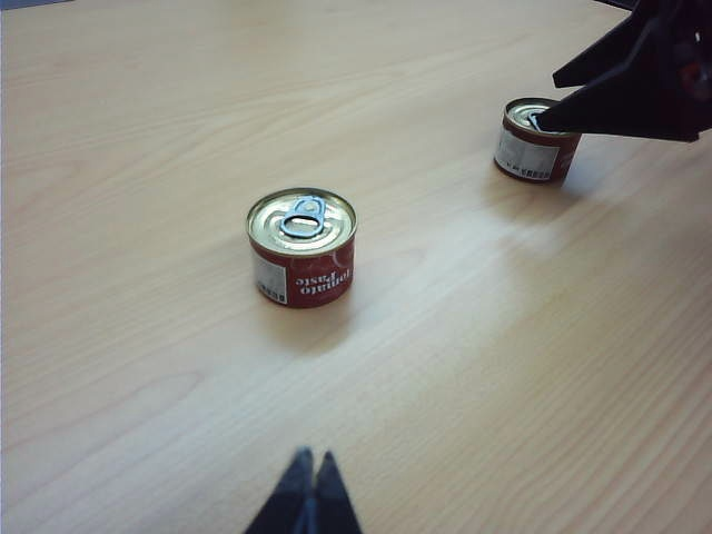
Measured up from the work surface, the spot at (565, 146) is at 30mm.
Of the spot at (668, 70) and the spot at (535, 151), the spot at (535, 151) is lower.
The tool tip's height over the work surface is 98mm.
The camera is 191mm above the work surface.
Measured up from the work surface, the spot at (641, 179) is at 0mm.
